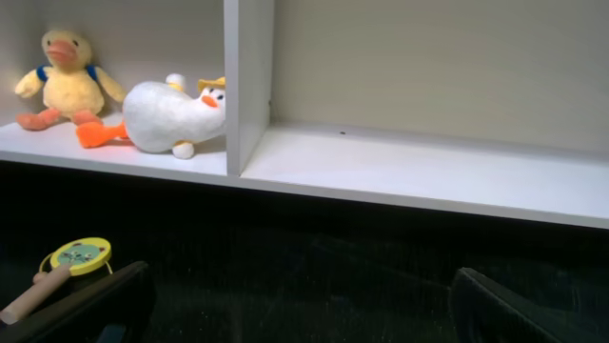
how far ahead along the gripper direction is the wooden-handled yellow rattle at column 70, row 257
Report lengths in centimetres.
11.8 cm
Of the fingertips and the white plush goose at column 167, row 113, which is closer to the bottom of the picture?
The fingertips
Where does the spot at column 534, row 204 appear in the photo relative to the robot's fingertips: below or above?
Above
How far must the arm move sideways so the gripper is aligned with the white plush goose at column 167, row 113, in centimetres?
Left by 15.0 cm
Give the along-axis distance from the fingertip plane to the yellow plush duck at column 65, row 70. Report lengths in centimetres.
30.1 cm
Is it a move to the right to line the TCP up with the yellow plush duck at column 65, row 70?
No
